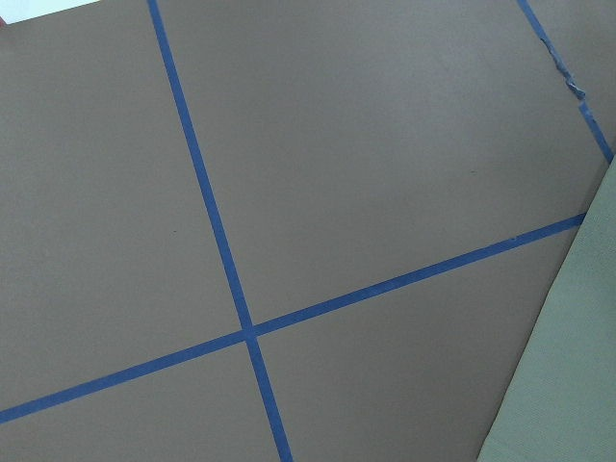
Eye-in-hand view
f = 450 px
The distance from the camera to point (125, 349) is 39.3 cm.
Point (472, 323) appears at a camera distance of 40.7 cm.
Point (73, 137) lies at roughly 44.8 cm from the camera.
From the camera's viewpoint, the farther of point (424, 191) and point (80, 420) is point (424, 191).
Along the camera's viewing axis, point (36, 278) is 40.9 cm out.
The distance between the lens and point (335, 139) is 45.4 cm.
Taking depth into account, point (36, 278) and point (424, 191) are 37.5 cm apart.
